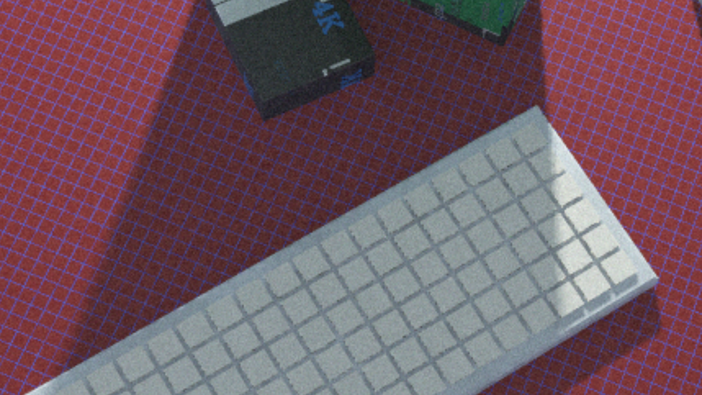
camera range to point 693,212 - 114.1 centimetres.
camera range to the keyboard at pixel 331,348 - 108.8 centimetres.
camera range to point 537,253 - 111.1 centimetres.
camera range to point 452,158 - 113.5 centimetres.
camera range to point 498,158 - 113.3 centimetres.
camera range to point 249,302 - 109.7 centimetres.
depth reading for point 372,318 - 109.8 centimetres.
